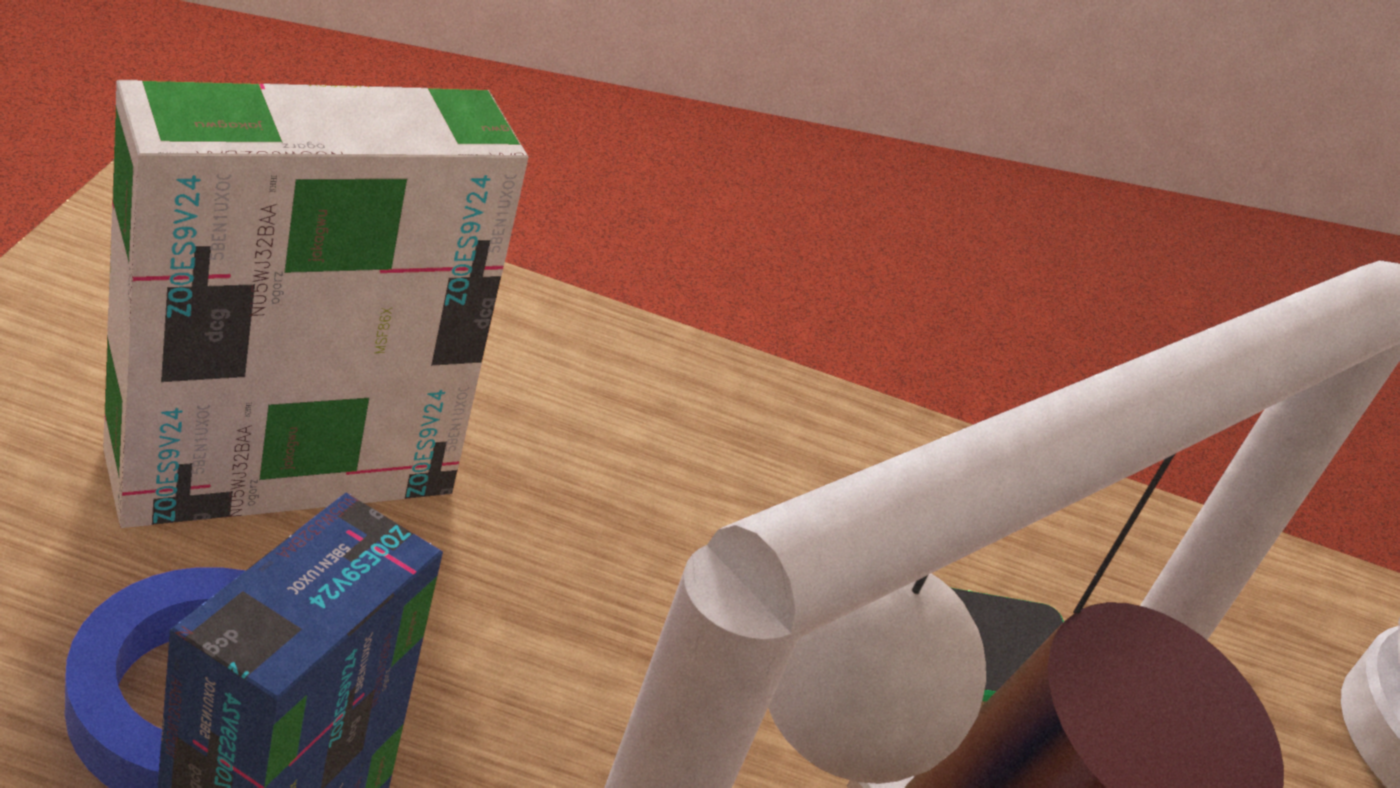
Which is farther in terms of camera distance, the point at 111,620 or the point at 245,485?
the point at 245,485

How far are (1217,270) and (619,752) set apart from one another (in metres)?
2.96

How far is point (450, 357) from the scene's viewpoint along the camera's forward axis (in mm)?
739

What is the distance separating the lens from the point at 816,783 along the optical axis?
71.8 cm

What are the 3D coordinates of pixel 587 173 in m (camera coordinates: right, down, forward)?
(-0.200, -0.392, 2.729)

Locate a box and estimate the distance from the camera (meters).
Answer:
(298, 292), 0.677 meters

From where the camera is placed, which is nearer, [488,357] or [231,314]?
[231,314]

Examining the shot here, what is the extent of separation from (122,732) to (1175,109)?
2.94 m

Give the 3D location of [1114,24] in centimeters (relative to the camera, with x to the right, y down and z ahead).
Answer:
(82.3, -73.3, 304.7)

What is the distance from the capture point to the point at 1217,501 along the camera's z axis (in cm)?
53.7

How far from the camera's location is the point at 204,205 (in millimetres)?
629

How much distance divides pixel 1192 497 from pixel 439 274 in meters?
1.98

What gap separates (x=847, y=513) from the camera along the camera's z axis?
0.32 meters

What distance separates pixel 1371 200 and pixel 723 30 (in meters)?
1.52

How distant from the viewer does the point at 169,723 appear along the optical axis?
0.49m

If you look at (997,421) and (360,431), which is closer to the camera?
(997,421)

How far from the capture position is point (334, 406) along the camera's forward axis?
72.9cm

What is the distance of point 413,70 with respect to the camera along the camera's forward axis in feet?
9.35
